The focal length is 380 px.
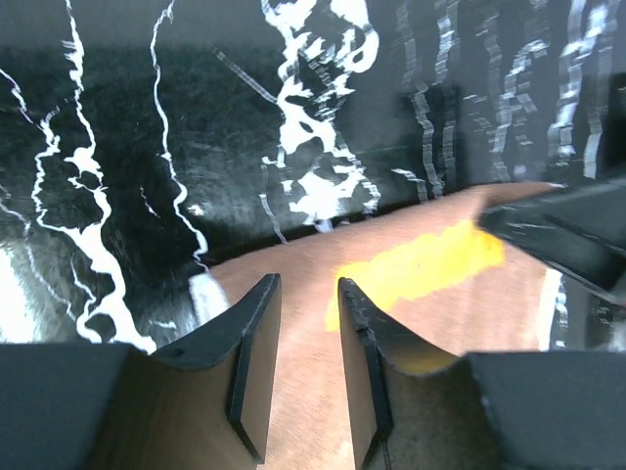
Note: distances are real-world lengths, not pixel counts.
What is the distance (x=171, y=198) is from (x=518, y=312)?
9.99 inches

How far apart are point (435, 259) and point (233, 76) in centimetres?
14.7

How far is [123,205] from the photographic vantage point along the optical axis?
14.8 centimetres

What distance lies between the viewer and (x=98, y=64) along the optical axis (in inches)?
5.38

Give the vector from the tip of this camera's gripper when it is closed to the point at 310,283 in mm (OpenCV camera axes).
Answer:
(0, 2, 30)

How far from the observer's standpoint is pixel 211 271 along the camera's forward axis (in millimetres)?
170

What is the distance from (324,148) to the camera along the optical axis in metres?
0.187

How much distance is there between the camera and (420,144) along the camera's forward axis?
217 mm

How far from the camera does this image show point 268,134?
0.566 ft

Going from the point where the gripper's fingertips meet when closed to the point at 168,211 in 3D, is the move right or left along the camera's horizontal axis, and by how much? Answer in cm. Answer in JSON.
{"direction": "left", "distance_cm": 5.8}

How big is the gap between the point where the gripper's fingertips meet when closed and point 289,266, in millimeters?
30

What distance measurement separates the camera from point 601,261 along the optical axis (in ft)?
0.657

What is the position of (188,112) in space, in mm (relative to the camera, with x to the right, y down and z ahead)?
(-51, -51, 154)

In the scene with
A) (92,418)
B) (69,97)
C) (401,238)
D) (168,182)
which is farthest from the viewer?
(401,238)

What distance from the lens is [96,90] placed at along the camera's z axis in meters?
0.138

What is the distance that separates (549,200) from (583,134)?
0.437ft

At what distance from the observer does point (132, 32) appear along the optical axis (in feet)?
0.460

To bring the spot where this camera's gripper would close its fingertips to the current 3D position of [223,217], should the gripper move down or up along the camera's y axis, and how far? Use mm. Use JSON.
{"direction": "up", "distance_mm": 28}

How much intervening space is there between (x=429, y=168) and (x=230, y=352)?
18.4 cm

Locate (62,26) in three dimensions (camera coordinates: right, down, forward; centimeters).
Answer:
(-8.7, -7.3, 13.0)

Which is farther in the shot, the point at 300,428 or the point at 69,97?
the point at 300,428

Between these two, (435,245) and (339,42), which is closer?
(339,42)

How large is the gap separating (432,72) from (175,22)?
0.451 feet

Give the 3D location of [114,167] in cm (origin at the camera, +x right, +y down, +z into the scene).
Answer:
(-7.6, -2.7, 14.5)

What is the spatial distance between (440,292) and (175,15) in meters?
0.200

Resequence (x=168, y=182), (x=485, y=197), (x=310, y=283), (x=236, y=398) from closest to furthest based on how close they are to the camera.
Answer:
(x=236, y=398)
(x=168, y=182)
(x=310, y=283)
(x=485, y=197)

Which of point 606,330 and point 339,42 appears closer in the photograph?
point 339,42
